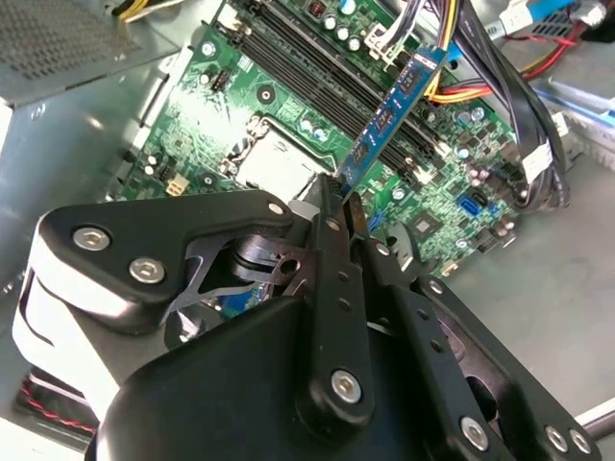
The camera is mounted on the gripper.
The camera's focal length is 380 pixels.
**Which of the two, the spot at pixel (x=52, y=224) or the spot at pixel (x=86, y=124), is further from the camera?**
the spot at pixel (x=86, y=124)

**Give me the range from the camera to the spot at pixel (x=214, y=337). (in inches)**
2.8in

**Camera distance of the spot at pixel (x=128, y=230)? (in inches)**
3.2in

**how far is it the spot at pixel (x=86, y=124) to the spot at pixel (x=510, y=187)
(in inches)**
9.3in

